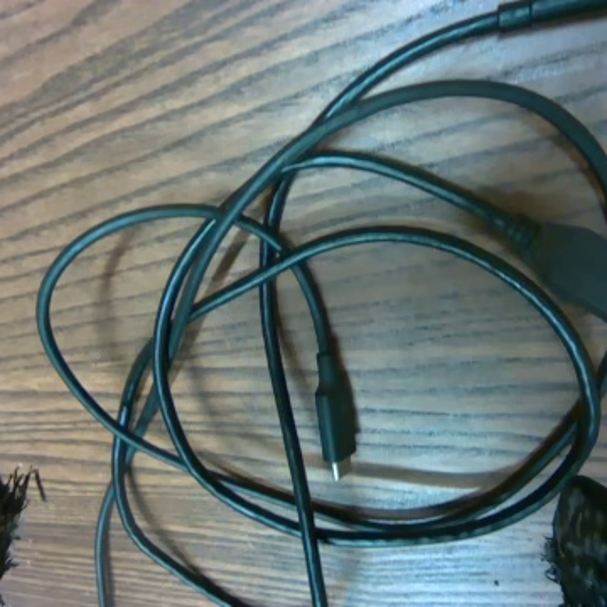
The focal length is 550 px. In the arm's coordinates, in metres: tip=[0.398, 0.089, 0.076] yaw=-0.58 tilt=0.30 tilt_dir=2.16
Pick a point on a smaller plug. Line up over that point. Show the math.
Smaller plug: pixel (336, 410)
Going straight down, the gripper lands at: (365, 335)
Offset right in the picture ≈ -0.007 m
Offset up in the picture ≈ -0.025 m
Picture right, in the arm's axes = (cos(yaw), sin(yaw)) = (cos(-0.58), sin(-0.58)) = (0.836, -0.548)
Picture up, in the arm's axes = (-sin(yaw), cos(yaw)) = (0.548, 0.836)
Move = offset right × picture right + offset up × picture up = -0.007 × (0.836, -0.548) + (-0.025) × (0.548, 0.836) = (-0.020, -0.017) m
New position = tip + move = (0.398, 0.089) + (-0.020, -0.017) = (0.378, 0.072) m
Distance to move = √((-0.020)² + (-0.017)²) = 0.026 m
Lined up to begin with (within 0.02 m)? 0.026 ≥ 0.02, so no
